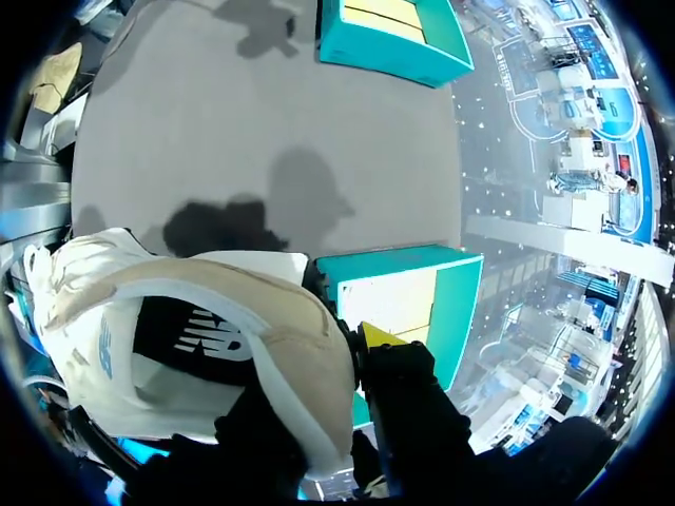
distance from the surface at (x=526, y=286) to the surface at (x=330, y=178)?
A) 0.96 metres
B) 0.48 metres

A

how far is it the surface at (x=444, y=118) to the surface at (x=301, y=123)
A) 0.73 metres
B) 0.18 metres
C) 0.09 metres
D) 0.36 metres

D

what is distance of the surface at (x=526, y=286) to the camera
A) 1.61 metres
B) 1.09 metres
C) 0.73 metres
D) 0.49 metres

C

